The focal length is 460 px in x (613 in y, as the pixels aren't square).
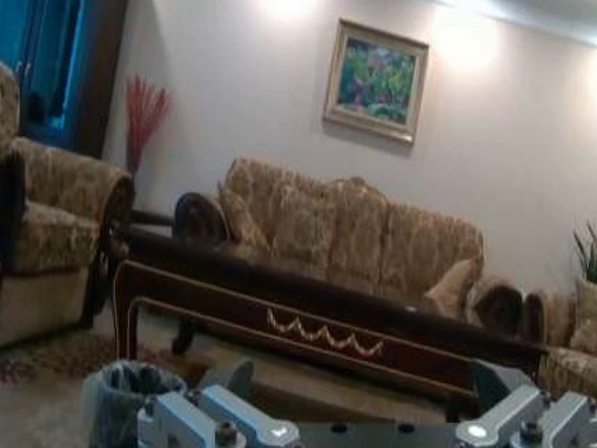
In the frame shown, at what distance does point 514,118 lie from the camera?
3.637 m

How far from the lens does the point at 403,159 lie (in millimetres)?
3727

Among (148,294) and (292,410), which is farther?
(292,410)

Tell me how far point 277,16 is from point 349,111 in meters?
0.861

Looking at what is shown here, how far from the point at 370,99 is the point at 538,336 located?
197.8cm

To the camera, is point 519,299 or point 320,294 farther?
point 519,299

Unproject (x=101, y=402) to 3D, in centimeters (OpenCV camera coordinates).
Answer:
(-46.9, 32.2, 113.9)

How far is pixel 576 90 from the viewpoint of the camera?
3591mm

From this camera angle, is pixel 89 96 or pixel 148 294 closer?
pixel 148 294

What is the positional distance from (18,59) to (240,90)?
1670 mm

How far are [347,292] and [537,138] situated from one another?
2722mm

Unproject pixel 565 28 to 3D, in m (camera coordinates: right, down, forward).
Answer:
(2.250, -1.235, 3.624)

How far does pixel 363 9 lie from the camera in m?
3.798

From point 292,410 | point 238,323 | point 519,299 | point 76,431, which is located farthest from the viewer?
point 519,299

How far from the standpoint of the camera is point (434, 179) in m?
3.693

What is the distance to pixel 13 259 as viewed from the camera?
1.844 metres

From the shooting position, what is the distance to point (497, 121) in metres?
3.651

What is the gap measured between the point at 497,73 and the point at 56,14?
3.535 meters

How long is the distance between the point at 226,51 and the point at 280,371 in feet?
7.230

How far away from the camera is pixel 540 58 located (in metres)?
3.632

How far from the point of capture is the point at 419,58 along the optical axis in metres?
3.719

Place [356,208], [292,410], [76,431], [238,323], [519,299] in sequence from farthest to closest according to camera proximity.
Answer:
[356,208], [519,299], [292,410], [238,323], [76,431]

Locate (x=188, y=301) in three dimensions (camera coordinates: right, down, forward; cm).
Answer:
(-41.2, 22.1, 178.3)
